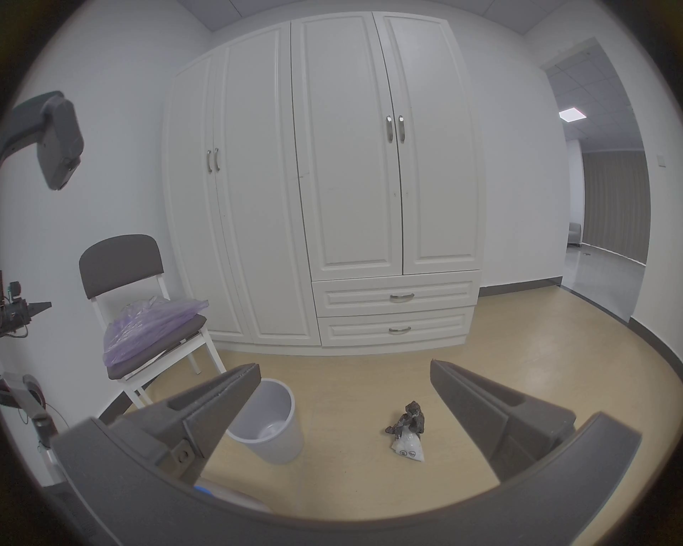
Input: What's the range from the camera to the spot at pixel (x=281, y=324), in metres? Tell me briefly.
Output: The estimated depth of the spot at pixel (x=281, y=324) from the camera is 0.901 m.
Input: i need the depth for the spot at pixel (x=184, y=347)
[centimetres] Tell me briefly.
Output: The spot at pixel (x=184, y=347) sits 47.7 cm from the camera.
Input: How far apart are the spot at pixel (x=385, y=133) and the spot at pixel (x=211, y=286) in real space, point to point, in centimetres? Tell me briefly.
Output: Straight-line distance, the spot at pixel (x=385, y=133) to the spot at pixel (x=211, y=286): 109.2 cm.
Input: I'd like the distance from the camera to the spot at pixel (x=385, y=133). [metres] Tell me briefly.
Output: Looking through the camera, the spot at pixel (x=385, y=133) is about 0.603 m away.
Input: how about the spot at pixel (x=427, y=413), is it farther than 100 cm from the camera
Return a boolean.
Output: false
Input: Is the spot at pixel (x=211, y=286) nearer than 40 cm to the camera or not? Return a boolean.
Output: false
